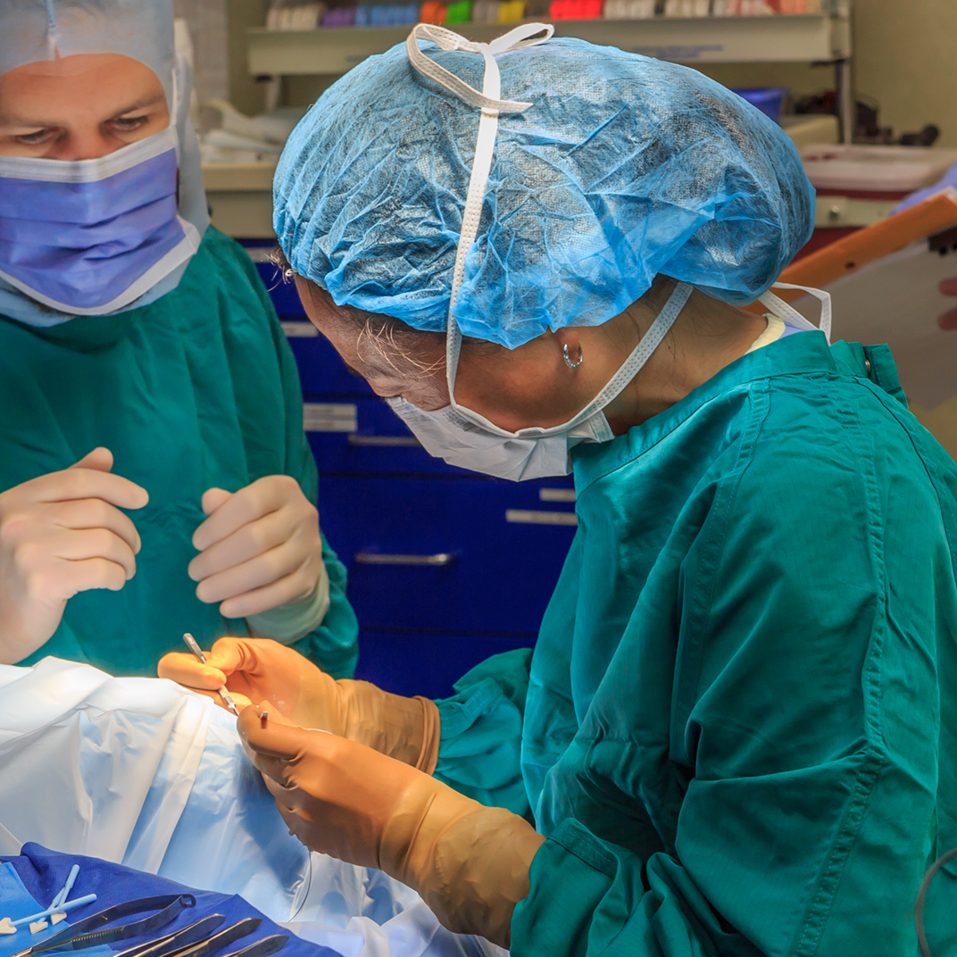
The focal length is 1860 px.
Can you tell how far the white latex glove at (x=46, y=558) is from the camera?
122.8 centimeters
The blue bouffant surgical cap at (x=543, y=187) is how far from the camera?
91.5 centimeters
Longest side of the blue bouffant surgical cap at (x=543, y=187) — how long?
26.5 centimeters
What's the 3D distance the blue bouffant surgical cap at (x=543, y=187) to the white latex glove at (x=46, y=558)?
46.4 centimeters
